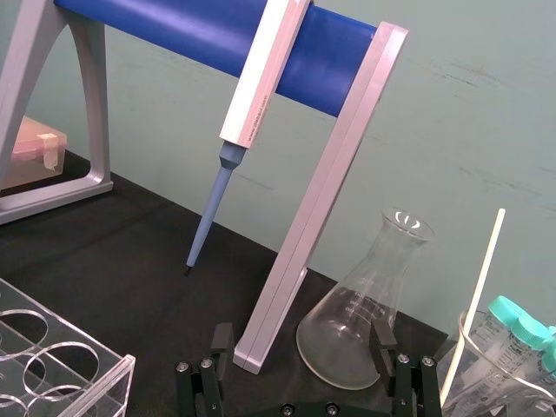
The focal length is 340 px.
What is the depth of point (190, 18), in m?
0.26
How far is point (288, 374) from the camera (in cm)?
28.8
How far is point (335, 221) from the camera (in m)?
0.67
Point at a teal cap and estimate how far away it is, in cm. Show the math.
Pixel: (502, 307)
Edge pixels: (495, 298), (516, 320)
Apparent size = √((516 - 495)² + (320 - 298)²) = 30 px
True size ≈ 2.2 cm
Depth = focal length · true size / apparent size = 340 · 2.2 / 30 = 24.9 cm
